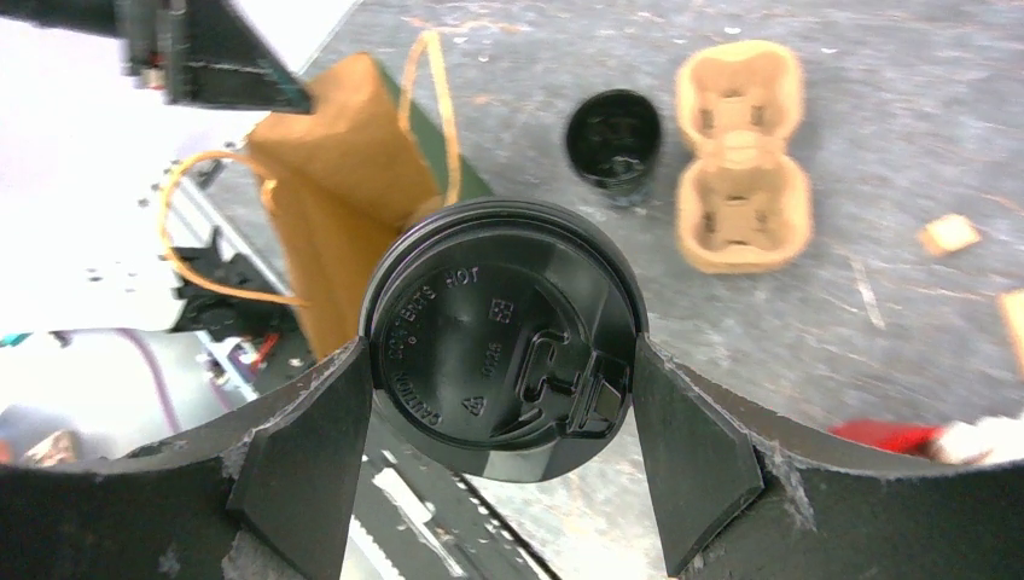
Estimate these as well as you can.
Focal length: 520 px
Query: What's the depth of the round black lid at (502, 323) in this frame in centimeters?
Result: ~14.6 centimetres
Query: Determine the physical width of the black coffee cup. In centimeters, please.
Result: ~9.1 centimetres
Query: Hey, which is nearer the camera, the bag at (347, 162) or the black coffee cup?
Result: the bag
